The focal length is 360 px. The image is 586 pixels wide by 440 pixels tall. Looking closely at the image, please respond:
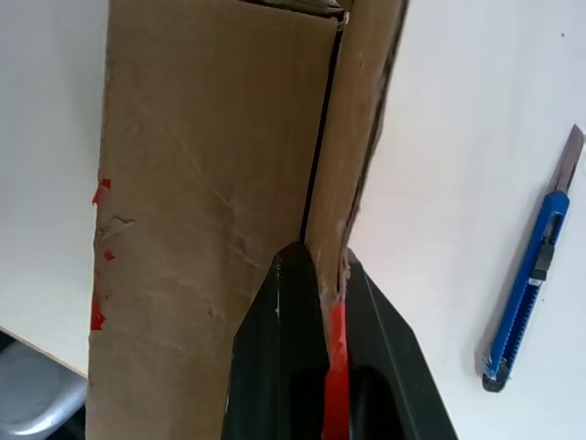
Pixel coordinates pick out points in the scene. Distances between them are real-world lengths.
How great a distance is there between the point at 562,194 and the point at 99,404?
22.4cm

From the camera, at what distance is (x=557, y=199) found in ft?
0.602

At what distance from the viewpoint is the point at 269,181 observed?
0.098m

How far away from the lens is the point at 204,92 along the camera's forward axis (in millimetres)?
92

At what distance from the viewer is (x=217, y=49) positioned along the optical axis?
0.295 feet

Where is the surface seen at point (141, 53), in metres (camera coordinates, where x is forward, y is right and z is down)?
(0.089, -0.036, -0.041)

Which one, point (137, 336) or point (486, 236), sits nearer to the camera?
point (137, 336)

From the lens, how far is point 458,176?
7.36 inches

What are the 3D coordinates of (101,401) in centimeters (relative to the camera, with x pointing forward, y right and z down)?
(11.0, -5.7, 5.6)

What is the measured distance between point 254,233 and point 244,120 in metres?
0.030

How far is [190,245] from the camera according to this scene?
10.2 centimetres

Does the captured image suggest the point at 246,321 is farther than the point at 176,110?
No

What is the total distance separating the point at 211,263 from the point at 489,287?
0.165 meters

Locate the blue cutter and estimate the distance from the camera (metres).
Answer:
(534, 280), 0.190 metres

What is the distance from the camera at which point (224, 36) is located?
89 millimetres

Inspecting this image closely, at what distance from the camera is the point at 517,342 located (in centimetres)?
19.6

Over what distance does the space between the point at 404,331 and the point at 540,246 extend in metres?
0.163

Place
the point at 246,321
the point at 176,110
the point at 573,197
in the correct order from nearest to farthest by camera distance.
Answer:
the point at 246,321, the point at 176,110, the point at 573,197
